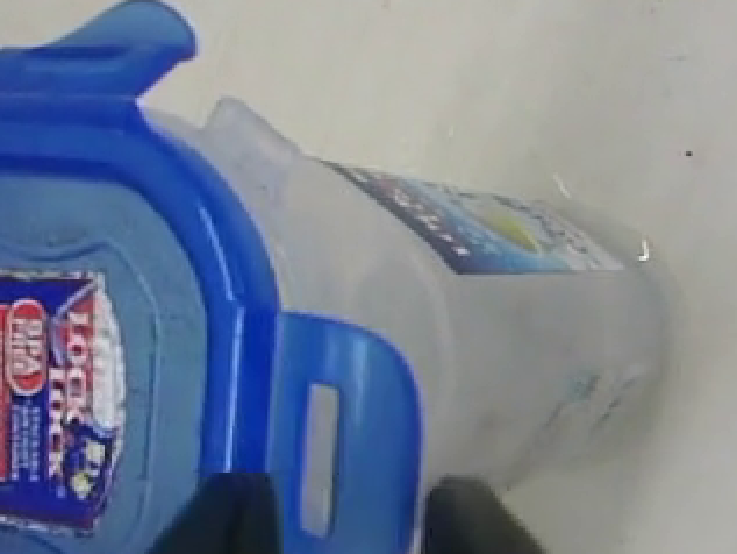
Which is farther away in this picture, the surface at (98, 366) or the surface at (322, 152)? The surface at (322, 152).
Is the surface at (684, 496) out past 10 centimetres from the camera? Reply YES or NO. YES.
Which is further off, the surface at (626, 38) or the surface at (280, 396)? The surface at (626, 38).
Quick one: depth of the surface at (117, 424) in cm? About 14.3 centimetres.
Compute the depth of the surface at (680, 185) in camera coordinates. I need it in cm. About 29.1 centimetres.
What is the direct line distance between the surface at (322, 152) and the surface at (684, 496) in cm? About 14.8 centimetres.
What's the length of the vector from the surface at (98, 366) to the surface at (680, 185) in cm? About 18.8 centimetres.
